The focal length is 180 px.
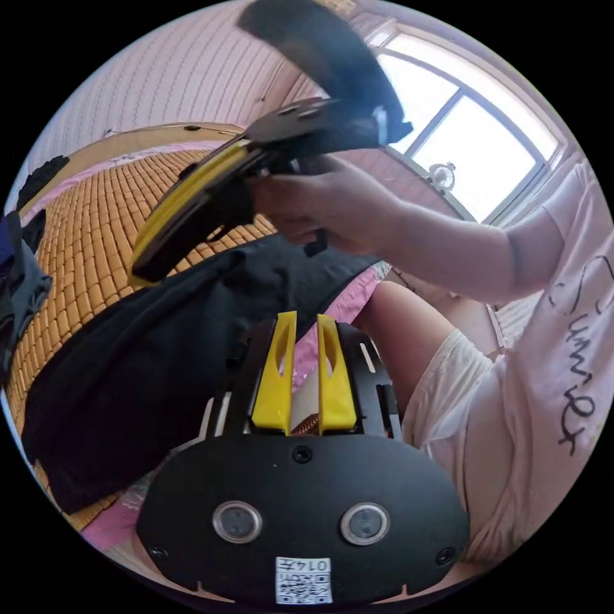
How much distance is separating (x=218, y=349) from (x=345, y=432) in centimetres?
18.7

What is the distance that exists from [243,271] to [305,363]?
178mm

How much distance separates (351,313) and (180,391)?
1.128 ft

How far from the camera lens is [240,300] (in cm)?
24.7

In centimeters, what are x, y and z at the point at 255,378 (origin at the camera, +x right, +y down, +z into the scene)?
(-2.4, 2.9, 7.5)

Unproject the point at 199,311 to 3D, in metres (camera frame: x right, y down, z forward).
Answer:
(-0.144, -0.003, 0.211)

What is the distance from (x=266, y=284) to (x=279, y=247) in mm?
109

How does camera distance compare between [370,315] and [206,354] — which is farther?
[370,315]

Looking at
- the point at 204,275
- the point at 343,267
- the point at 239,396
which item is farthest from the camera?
the point at 343,267

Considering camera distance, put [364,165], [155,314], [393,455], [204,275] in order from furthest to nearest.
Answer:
[364,165] > [204,275] > [155,314] > [393,455]

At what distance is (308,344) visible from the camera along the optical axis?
11.37 inches

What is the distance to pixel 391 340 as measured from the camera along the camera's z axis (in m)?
0.382

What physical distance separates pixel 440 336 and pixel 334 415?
35.5 centimetres

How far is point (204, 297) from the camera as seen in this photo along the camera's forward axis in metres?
0.224

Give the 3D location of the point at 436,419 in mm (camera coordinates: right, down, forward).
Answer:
(216, 179, 226)

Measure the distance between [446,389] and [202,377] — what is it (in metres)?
0.375

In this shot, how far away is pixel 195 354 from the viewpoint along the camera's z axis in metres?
0.185

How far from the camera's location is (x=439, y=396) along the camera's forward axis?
9.66 inches

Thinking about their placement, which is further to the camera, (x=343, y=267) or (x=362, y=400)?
(x=343, y=267)

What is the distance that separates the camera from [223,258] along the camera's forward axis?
269mm

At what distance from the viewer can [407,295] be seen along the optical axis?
0.418 meters

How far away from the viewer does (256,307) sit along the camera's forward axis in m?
0.253

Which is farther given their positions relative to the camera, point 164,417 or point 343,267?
point 343,267
